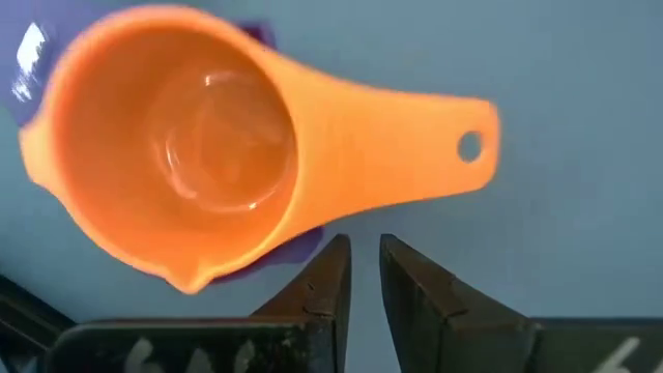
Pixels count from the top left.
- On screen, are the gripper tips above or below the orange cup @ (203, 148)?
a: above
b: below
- b
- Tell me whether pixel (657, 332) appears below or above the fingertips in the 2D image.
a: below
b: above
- a
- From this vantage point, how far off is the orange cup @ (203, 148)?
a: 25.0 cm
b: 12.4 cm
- b
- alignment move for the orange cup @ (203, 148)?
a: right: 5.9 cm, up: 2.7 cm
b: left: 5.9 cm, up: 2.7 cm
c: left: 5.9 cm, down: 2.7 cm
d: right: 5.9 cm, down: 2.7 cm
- b
